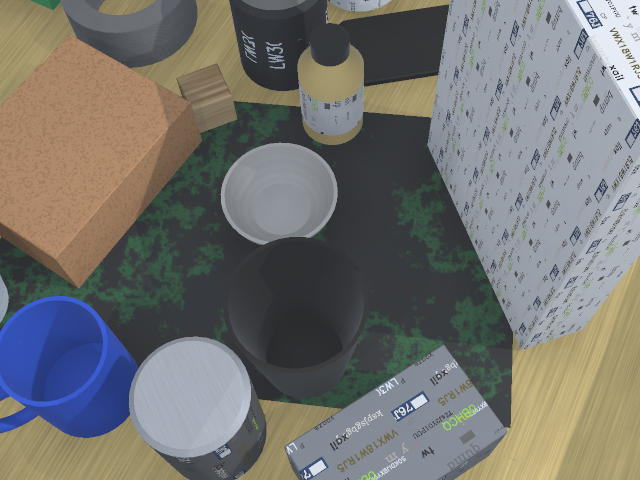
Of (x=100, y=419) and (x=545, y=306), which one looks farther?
(x=100, y=419)

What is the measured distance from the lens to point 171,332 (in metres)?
0.63

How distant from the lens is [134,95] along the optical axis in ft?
2.14

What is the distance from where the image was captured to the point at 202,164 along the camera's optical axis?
2.261 ft

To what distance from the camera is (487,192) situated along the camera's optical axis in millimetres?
575

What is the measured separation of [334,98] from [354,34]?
127 millimetres

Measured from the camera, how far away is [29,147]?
63.4 centimetres

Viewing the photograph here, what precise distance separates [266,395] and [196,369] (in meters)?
0.12

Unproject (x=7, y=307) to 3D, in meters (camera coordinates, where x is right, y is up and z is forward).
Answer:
(-0.243, -0.052, 0.640)

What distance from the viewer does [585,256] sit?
0.46 metres

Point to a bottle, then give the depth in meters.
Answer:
(331, 86), 0.623 meters

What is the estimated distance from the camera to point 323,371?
1.669 ft

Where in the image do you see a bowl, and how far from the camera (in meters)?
[279, 193], 0.670 meters

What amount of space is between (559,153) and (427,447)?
195mm

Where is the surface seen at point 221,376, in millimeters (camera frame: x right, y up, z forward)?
(-59, -82, 497)

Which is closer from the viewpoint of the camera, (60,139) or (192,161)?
(60,139)

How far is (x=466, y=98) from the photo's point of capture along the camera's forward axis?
0.56m

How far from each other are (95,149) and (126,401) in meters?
0.19

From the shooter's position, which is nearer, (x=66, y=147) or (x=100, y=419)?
(x=100, y=419)
